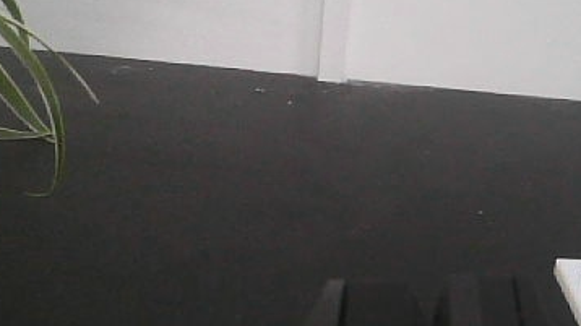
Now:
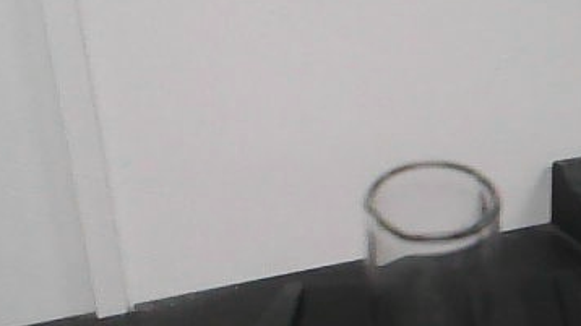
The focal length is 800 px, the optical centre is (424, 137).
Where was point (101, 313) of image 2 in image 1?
[320, 78]
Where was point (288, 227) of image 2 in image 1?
[487, 50]
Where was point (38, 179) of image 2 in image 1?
out of view
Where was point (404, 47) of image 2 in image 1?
out of view
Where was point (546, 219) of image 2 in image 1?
out of view
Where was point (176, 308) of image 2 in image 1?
[381, 91]
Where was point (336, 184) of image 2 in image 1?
[540, 21]
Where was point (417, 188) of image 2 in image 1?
moved
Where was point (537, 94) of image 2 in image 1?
out of view
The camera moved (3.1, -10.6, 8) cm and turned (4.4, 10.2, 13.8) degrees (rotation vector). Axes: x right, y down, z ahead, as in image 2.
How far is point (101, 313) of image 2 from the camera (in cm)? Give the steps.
Match in image 1: (320, 78)
Lens distortion: small
Without the rotation = (320, 78) rotated by (-4.4, -10.2, -13.8) degrees = (168, 183)
Disparity in y = 183 - 313 = -130 px
Pixels from centre = 183 - 137 = 46 px
Depth = (focal length · move down - pixels from centre · move ahead) / disparity = (800 · (-10.6) - 46 · 8) / (-130) = (-8480 - 368) / (-130) = -8848 / (-130) = 68.1 cm
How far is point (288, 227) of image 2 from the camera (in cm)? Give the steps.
Match in image 1: (487, 50)
Lens distortion: small
Without the rotation = (487, 50) rotated by (-4.4, -10.2, -13.8) degrees = (330, 116)
Disparity in y = 116 - 227 = -111 px
Pixels from centre = 116 - 137 = -21 px
Depth = (focal length · move down - pixels from centre · move ahead) / disparity = (800 · (-10.6) - (-21) · 8) / (-111) = (-8480 - (-168)) / (-111) = -8312 / (-111) = 74.9 cm
